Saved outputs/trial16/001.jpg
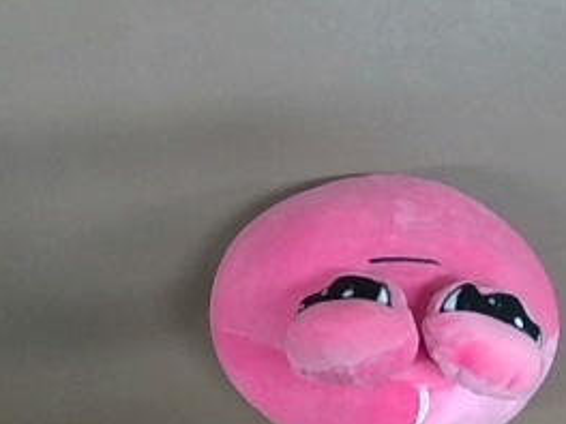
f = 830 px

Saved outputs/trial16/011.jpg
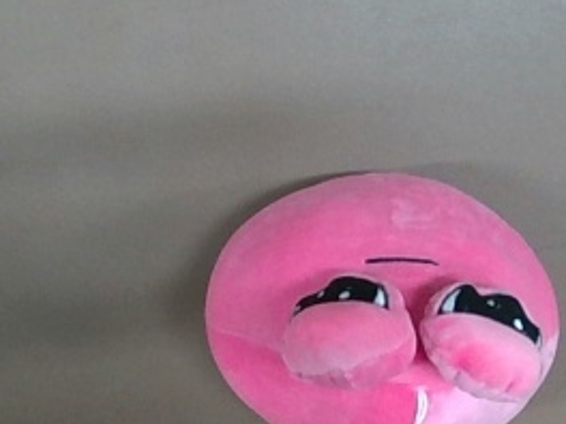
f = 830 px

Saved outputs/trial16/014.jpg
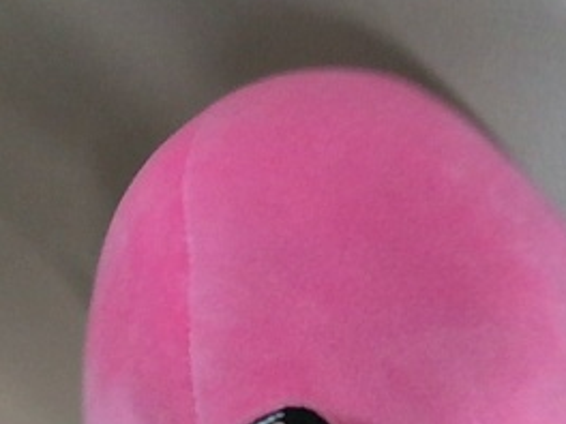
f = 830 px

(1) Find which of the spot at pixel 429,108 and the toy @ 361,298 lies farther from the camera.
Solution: The spot at pixel 429,108, by depth.
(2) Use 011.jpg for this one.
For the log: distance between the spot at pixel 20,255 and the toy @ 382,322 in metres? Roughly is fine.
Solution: Approximately 0.28m.
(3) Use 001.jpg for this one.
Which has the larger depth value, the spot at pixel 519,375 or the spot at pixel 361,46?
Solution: The spot at pixel 361,46 sits farther back.
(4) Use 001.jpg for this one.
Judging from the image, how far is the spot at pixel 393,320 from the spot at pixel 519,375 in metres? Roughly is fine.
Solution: Close to 0.06m.
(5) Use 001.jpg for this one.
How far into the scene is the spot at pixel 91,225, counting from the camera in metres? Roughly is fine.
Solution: Around 0.52m.
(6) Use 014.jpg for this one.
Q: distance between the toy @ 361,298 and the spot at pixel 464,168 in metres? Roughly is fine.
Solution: Approximately 0.06m.
